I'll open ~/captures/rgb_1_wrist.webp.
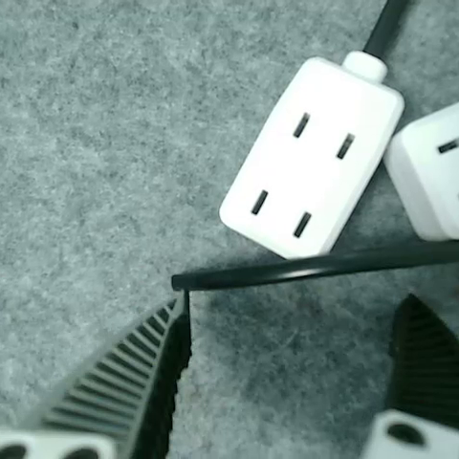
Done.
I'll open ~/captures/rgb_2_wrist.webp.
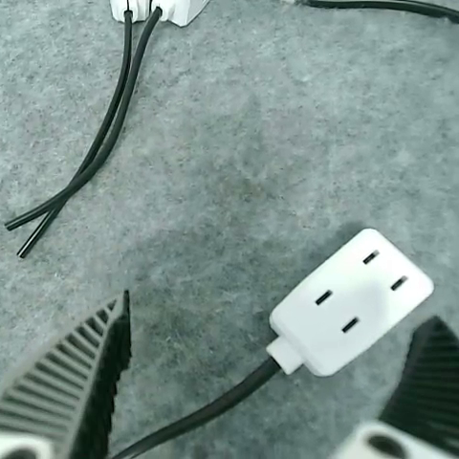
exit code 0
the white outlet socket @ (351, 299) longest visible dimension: 0.050 m
